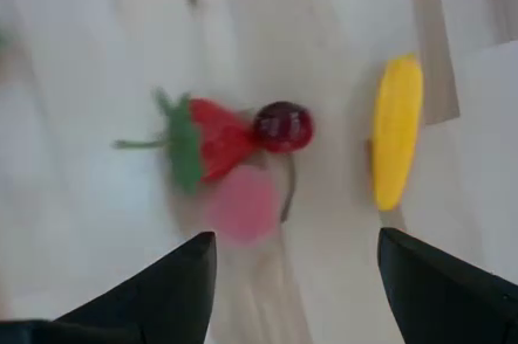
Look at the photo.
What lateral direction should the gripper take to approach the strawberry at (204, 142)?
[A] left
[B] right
[A] left
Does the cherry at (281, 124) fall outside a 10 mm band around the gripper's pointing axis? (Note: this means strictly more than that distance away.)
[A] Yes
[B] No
[A] Yes
